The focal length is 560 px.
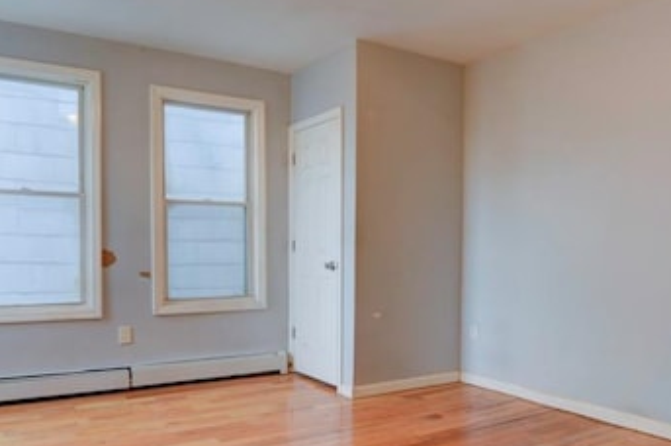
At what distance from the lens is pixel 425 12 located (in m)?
3.55

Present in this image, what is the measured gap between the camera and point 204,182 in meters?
4.38

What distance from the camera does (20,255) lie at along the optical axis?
143 inches

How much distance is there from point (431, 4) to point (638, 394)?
2.60m

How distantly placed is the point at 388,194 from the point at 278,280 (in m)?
1.21

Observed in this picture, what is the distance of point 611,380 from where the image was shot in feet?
11.7

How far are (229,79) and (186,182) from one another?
0.91 meters

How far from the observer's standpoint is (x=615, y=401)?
354 centimetres

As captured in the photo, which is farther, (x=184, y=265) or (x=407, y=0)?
(x=184, y=265)

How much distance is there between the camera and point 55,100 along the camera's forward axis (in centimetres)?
378

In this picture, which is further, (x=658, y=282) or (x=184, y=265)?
(x=184, y=265)

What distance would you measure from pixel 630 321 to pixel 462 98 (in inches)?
80.2

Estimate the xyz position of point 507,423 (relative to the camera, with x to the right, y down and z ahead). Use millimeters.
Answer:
(1015, 1209, 3454)

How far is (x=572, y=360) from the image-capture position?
3780 mm

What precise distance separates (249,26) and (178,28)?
0.48m

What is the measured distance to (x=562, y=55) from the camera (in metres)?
3.90

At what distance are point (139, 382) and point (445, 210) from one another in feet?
8.66

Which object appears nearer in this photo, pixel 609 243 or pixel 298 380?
pixel 609 243

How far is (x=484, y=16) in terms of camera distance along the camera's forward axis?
364 cm

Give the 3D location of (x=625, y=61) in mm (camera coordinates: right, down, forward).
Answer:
(1710, -964, 3568)

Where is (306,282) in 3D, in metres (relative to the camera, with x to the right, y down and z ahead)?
(-0.25, 0.48, 4.45)
